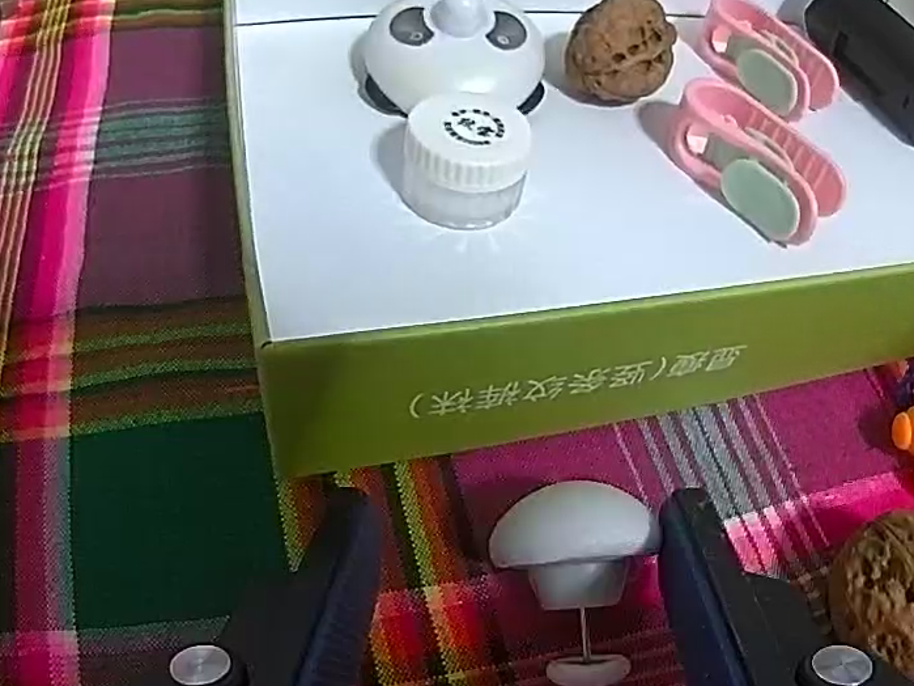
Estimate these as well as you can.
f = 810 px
After mirroring the image left-to-right, would the white cap at <463, 145> sit to the right or left of the walnut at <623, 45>?
Right
From the camera, which is not to the right of the other, the walnut or the white cap at <463, 145>?
The white cap
